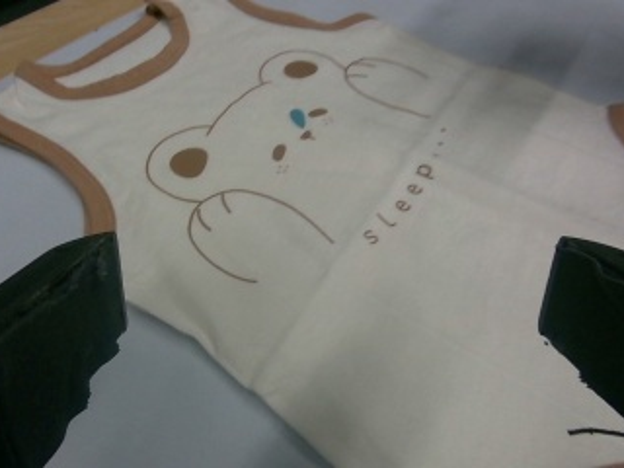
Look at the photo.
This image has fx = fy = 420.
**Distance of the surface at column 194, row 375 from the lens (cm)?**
16.8 centimeters

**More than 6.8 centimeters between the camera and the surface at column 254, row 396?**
Yes

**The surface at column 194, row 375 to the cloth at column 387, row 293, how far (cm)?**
9.1 centimeters

